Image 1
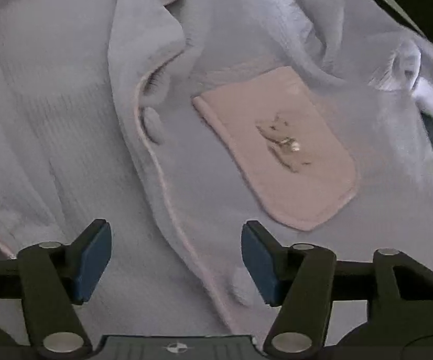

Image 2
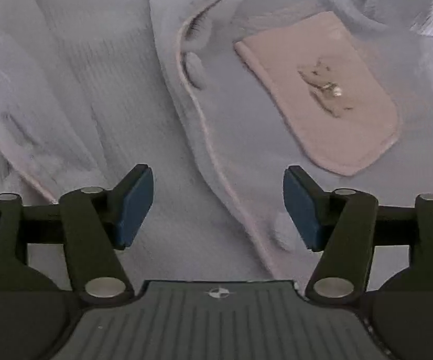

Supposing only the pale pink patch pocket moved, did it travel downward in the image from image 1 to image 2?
No.
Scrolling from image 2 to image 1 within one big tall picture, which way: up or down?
Up.
